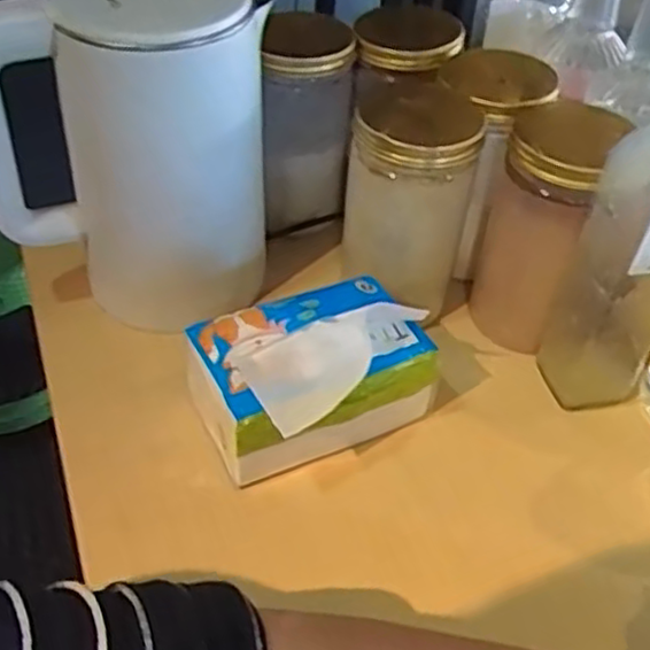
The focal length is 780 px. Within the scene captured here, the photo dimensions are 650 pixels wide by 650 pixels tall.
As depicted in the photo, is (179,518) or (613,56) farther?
(613,56)

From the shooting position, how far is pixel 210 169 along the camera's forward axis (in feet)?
1.804

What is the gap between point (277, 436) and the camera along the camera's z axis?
18.74 inches

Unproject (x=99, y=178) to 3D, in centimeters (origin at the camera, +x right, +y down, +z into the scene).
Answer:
(-16.9, -10.9, 57.7)

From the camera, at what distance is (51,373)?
1.856 feet

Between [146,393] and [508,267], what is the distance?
0.284 m

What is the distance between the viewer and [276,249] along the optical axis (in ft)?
2.218

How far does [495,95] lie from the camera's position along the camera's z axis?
1.838ft

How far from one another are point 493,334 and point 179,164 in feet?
0.918

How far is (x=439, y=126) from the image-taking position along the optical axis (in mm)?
496

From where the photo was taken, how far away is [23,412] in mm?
1601

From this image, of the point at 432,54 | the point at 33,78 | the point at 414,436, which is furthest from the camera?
the point at 432,54

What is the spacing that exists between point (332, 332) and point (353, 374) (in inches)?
1.54

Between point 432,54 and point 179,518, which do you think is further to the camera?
point 432,54

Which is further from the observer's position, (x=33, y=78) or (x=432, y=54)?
(x=432, y=54)

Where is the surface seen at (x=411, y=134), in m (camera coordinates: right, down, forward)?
(0.056, -0.122, 0.502)

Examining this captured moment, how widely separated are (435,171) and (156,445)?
0.261 metres

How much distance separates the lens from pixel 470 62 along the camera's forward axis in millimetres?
596

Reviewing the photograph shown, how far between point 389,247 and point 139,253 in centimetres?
19.9

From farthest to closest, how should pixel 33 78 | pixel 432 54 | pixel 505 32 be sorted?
pixel 505 32 > pixel 432 54 > pixel 33 78

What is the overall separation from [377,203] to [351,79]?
123 mm

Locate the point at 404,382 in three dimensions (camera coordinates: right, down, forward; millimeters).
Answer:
(52, 38, 509)

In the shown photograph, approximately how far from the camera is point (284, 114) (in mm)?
609
